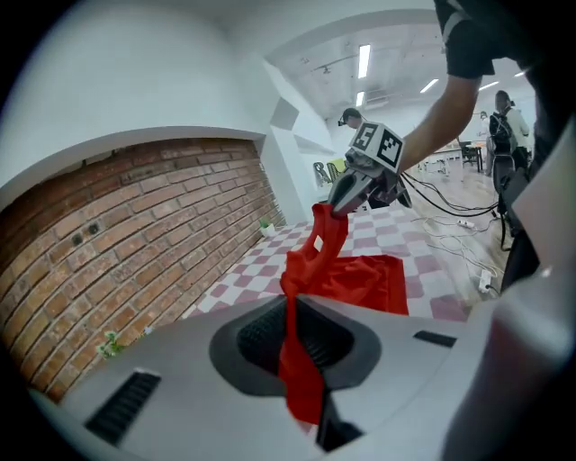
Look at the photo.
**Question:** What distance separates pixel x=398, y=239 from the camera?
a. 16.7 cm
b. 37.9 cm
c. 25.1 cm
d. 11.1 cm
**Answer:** b. 37.9 cm

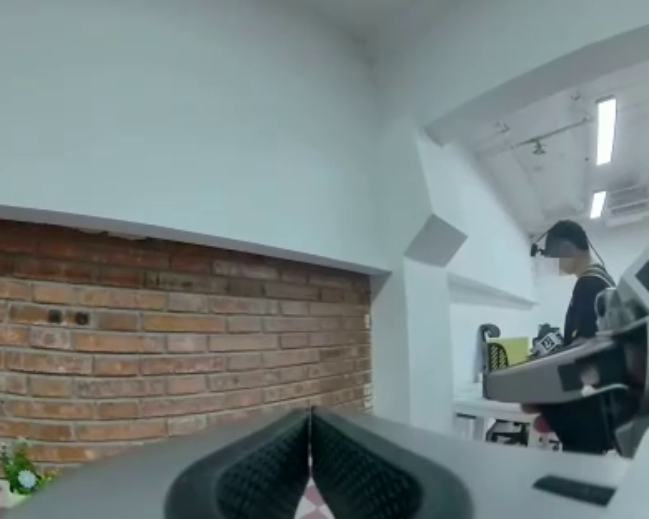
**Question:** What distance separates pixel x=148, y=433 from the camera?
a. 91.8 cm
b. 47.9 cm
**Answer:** b. 47.9 cm

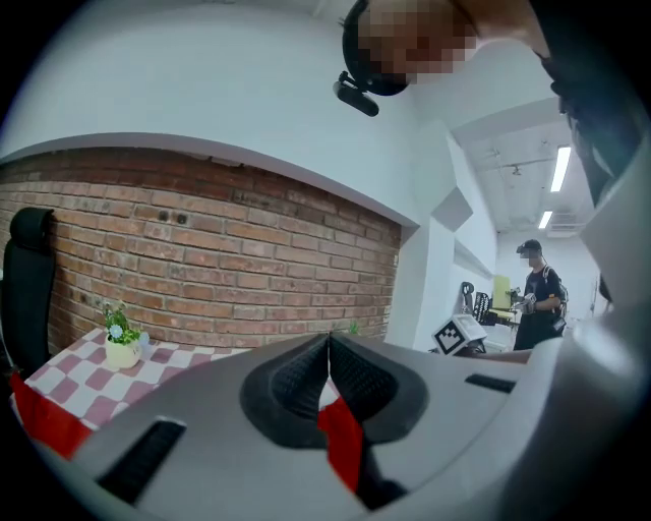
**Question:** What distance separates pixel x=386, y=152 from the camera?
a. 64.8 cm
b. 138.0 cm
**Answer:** a. 64.8 cm

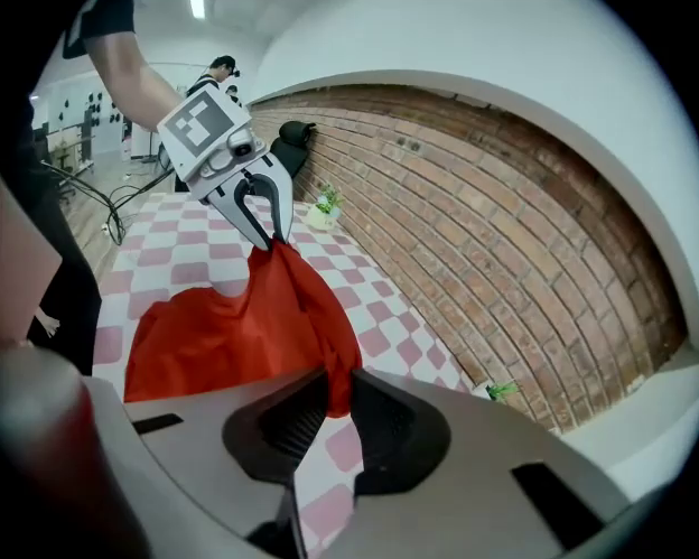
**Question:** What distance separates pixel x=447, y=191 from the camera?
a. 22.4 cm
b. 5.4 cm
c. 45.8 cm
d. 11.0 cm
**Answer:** c. 45.8 cm

